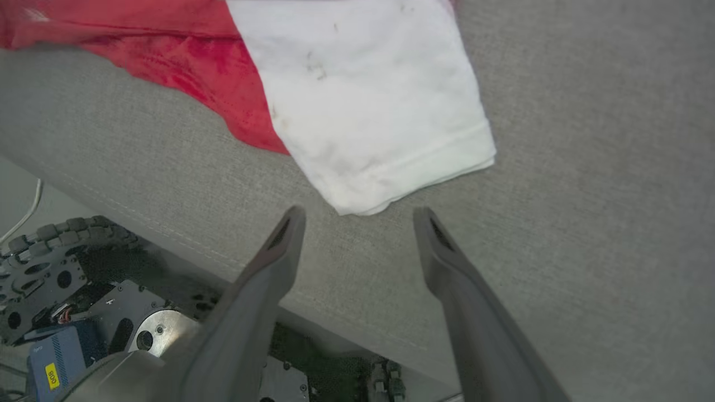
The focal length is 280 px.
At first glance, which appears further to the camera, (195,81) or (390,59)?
(195,81)

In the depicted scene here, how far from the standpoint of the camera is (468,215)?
0.139 metres

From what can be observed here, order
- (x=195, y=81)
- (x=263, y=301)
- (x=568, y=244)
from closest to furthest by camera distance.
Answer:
(x=263, y=301) < (x=568, y=244) < (x=195, y=81)

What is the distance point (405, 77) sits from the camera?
141mm

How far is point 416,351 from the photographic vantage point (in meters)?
0.150

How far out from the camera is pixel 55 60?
185 millimetres

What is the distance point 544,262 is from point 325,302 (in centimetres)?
11.6

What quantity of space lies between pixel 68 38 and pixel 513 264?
309 millimetres

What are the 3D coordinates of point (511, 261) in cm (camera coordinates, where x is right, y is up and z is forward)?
(7.8, -3.2, 13.5)

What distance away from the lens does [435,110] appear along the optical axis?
0.141 meters

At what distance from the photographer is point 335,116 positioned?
0.146 m

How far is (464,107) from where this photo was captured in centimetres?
13.8

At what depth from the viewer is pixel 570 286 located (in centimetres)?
13.1

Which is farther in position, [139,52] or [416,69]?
[139,52]

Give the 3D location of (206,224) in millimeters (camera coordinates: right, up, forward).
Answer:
(-92, -17, 166)

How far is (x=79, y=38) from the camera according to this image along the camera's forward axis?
6.72 inches

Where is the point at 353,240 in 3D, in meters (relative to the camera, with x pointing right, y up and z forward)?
(-0.002, -0.025, 0.154)

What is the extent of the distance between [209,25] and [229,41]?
0.013 meters

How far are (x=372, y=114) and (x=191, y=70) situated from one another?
0.366 ft

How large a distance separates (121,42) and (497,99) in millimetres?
230

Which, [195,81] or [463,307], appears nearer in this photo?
[463,307]

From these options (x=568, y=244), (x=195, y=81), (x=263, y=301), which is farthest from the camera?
(x=195, y=81)
